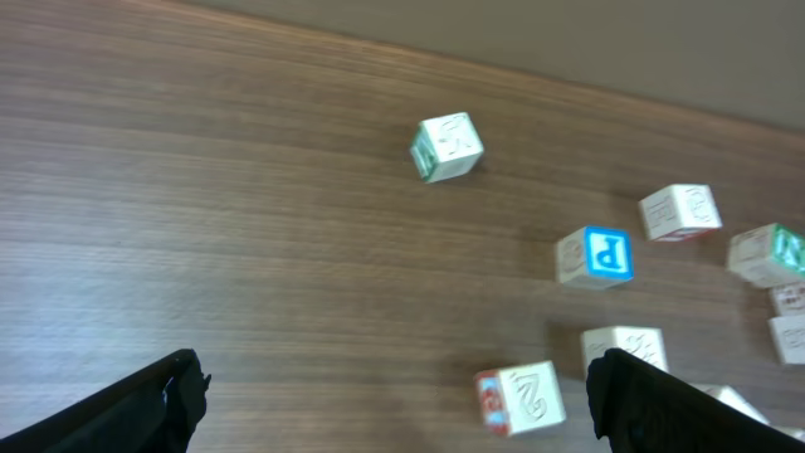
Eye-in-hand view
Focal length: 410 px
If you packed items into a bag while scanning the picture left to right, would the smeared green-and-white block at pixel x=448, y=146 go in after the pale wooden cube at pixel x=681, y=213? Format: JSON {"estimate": "no"}
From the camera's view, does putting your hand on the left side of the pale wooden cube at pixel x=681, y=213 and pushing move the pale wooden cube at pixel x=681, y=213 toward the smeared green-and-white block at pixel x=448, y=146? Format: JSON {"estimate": "no"}
